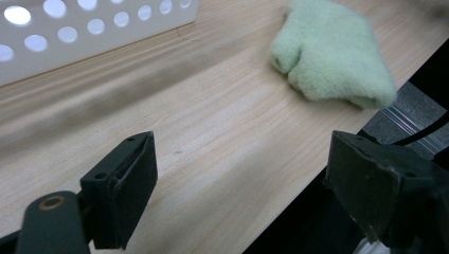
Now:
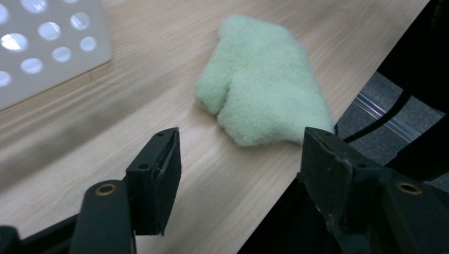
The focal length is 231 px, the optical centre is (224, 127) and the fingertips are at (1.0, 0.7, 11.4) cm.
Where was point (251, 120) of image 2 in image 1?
[325, 74]
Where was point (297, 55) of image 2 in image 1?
[364, 27]
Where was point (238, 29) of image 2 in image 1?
[307, 3]
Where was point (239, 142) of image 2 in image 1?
[311, 94]
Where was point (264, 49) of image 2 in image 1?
[331, 21]
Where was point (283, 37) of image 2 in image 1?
[348, 12]
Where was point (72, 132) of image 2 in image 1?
[165, 75]
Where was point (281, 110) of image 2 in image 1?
[352, 68]
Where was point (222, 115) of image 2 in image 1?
[296, 72]
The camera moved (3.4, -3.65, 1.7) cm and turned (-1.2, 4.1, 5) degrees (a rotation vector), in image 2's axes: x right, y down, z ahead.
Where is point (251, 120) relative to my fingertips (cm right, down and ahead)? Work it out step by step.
In image 1: (325, 74)
Lens distortion: small
Corrected for the turn = (325, 74) rotated by (1.2, -4.1, -5) degrees = (301, 63)
Disparity in y = 63 − 120 = -57 px
Pixels from centre = 63 − 127 = -64 px
Depth = (focal length × move down − pixels from centre × move ahead) / disparity = (231 × (-3.65) − (-64) × 1.7) / (-57) = (-843.15 − (-108.8)) / (-57) = -734.35 / (-57) = 12.9 cm
Right of the camera = (x − centre x) × depth / focal length = (251 − 224) × 12.9 / 231 = 1.5 cm
Down from the camera = (y − centre y) × depth / focal length = (120 − 127) × 12.9 / 231 = -0.4 cm
From the fingertips = (right, down, depth) − fingertips = (1.5, -0.4, 12.9) − (1.0, 0.7, 11.4) = (0.5, -1.1, 1.5) cm
Between the fingers? no
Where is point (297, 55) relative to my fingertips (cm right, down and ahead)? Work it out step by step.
In image 1: (364, 27)
Lens distortion: small
Corrected for the turn = (364, 27) rotated by (1.2, -4.1, -5) degrees = (335, 14)
Disparity in y = 14 − 55 = -41 px
Pixels from centre = 14 − 127 = -113 px
Depth = (focal length × move down − pixels from centre × move ahead) / disparity = (231 × (-3.65) − (-113) × 1.7) / (-41) = (-843.15 − (-192.1)) / (-41) = -651.05 / (-41) = 15.9 cm
Right of the camera = (x − centre x) × depth / focal length = (297 − 224) × 15.9 / 231 = 5.0 cm
Down from the camera = (y − centre y) × depth / focal length = (55 − 127) × 15.9 / 231 = -5.0 cm
From the fingertips = (right, down, depth) − fingertips = (5.0, -5.0, 15.9) − (1.0, 0.7, 11.4) = (4.0, -5.7, 4.5) cm
Between the fingers? no
